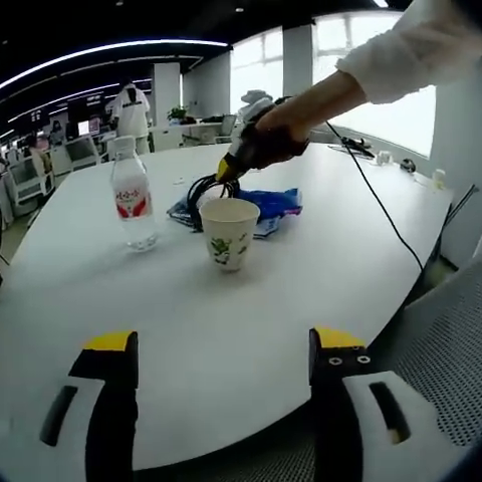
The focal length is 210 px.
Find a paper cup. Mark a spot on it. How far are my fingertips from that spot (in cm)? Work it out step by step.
Where the fingertips would meet: at (219, 320), depth ≈ 12.4 cm
Paper cup: at (222, 243), depth ≈ 25.4 cm
Forward = object depth − fingertip depth = 25.4 − 12.4 = 13.0 cm
Right of the fingertips ≈ 0.2 cm
Down from the fingertips ≈ -4.5 cm
Distance = √(forward² + right² + down²) = √(13.0² + 0.2² + (-4.5)²) = 13.8 cm
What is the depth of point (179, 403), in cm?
14.1
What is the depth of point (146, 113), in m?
2.347
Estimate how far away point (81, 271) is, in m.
0.277
